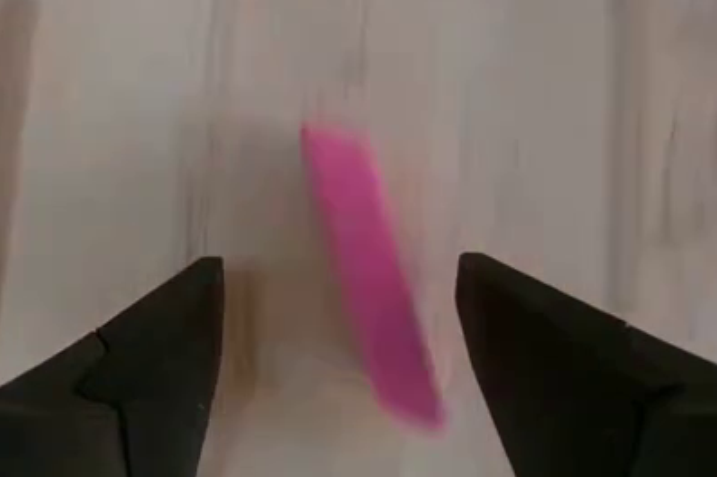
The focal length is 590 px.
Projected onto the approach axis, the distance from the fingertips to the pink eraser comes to 2.1 centimeters.
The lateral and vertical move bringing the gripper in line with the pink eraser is 0.1 centimeters left and 1.3 centimeters up.
